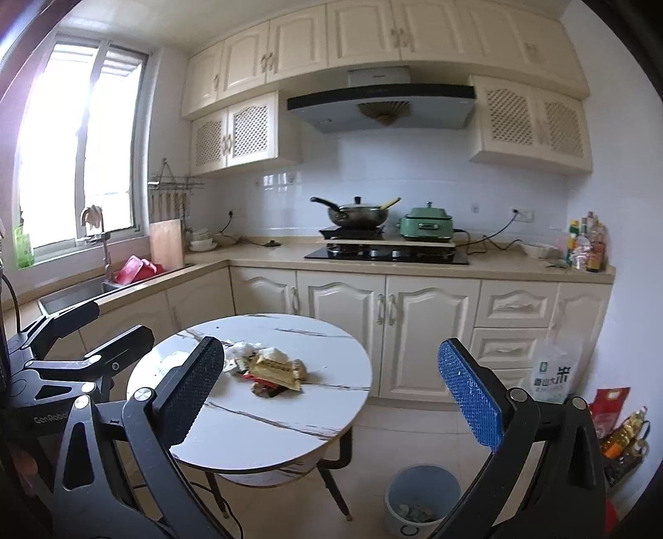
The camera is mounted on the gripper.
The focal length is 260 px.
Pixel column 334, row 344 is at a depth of 61.1 centimeters.
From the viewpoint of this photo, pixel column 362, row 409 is 39.3 centimeters away.
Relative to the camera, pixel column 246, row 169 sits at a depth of 159.0 centimeters.
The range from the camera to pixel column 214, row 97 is 126.9 centimeters.
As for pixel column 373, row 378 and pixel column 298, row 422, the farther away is pixel column 373, row 378.
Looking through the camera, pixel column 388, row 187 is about 147.5 centimeters away.
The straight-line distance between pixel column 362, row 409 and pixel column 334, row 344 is 23.0 centimeters.
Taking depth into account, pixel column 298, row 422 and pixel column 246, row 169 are 161.9 centimeters apart.
